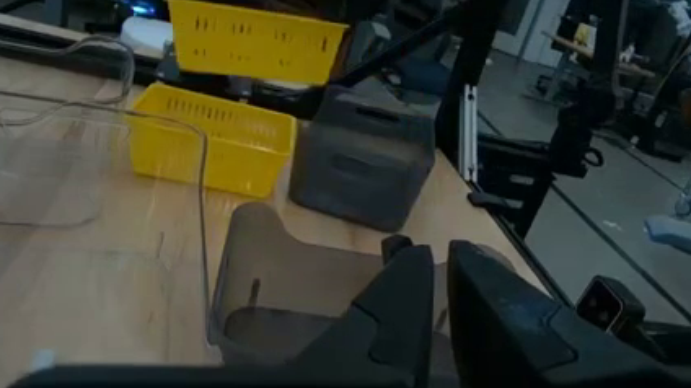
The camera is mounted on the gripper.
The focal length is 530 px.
am i left of the dark grey basket at (364, 157)
nope
Quick one: lateral offset from the jaws to the yellow basket at (251, 155)?
It's 5.8 inches left.
I need the approach-axis distance from the fingertips to the dark grey basket at (364, 157).
It's 15.2 inches.
